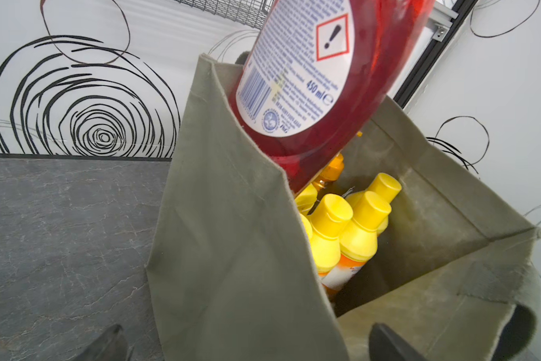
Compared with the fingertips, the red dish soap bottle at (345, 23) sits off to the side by 4.6 centimetres to the right.
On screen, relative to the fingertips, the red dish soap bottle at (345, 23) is higher.
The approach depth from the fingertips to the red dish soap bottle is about 8.0 centimetres.
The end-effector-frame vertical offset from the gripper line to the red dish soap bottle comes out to 9.4 centimetres up.
